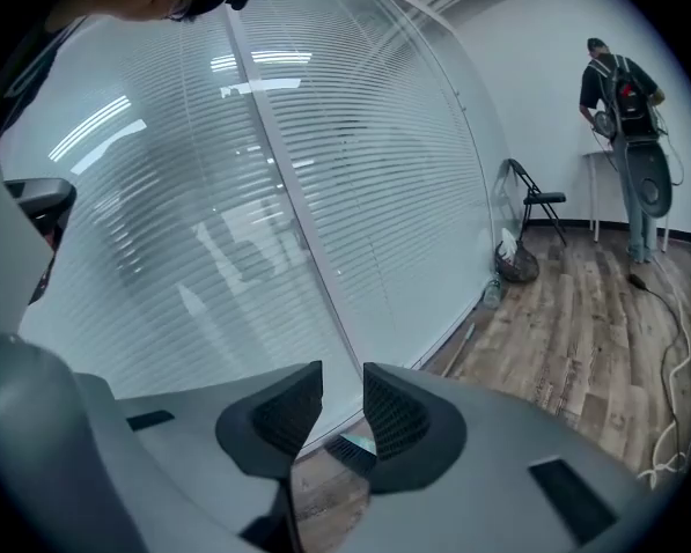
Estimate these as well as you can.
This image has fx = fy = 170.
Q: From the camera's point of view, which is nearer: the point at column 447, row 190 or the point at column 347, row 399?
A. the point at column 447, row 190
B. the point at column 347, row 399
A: B
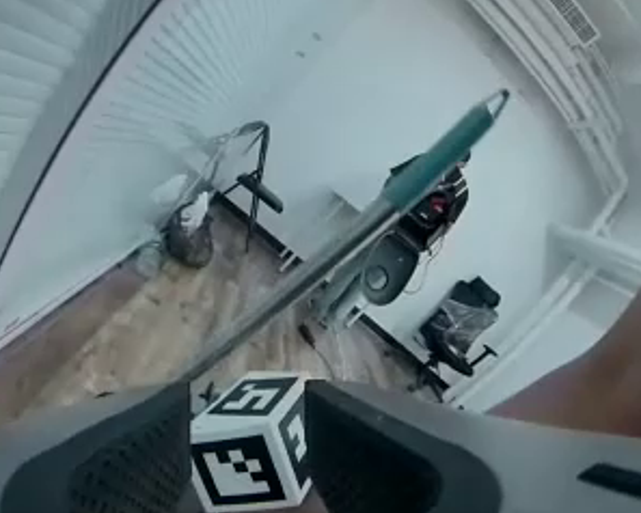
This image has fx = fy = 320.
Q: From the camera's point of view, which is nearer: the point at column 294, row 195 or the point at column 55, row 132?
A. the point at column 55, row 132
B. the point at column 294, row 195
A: A
